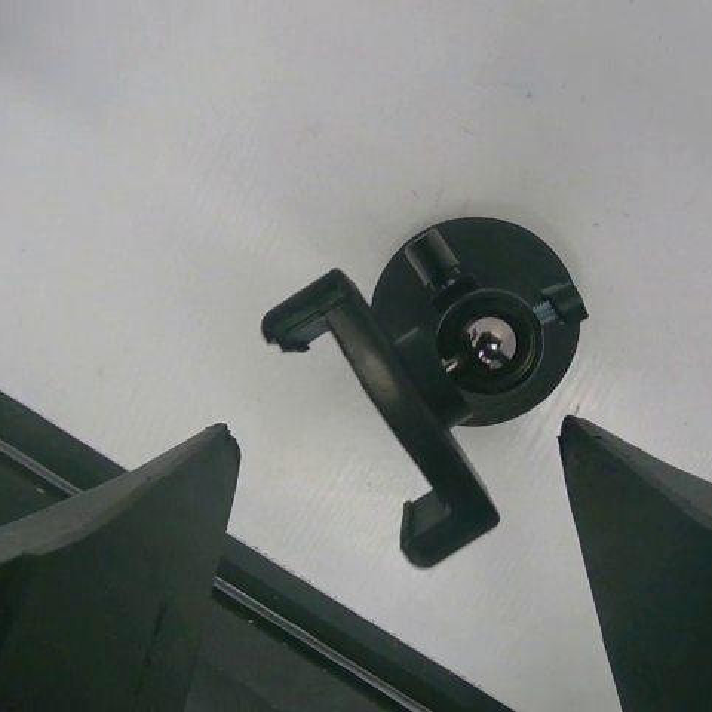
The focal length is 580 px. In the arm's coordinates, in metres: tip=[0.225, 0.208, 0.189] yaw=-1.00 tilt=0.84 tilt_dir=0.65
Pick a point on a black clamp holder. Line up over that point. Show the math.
Black clamp holder: pixel (456, 344)
Where the gripper would land: (398, 432)
Error right in the image ≈ 0.015 m
Error up in the image ≈ 0.023 m
Image right, in the arm's axes = (cos(yaw), sin(yaw)) = (cos(-1.00), sin(-1.00)) = (0.540, -0.841)
Image up, in the arm's axes = (-sin(yaw), cos(yaw)) = (0.841, 0.540)
Move = error right · image right + error up · image up = 0.015 · (0.540, -0.841) + 0.023 · (0.841, 0.540) = (0.027, 0.000) m
Target = tip + move = (0.225, 0.208) + (0.027, 0.000) = (0.252, 0.208) m
Distance to move = √(0.027² + 0.000²) = 0.027 m
Lined up before moving (within 0.02 m)? 0.027 ≥ 0.02, so no
